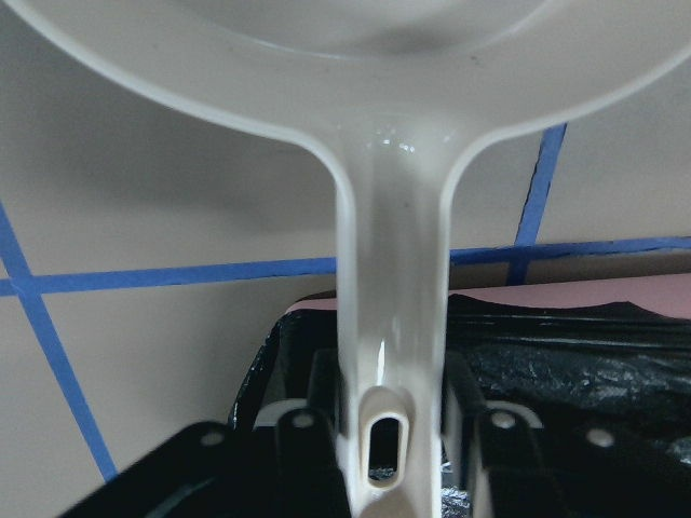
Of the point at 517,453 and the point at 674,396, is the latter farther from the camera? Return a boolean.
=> True
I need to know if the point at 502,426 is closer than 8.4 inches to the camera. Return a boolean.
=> True
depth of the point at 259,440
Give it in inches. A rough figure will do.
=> 4 inches.
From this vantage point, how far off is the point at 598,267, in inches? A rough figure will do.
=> 10 inches, roughly.
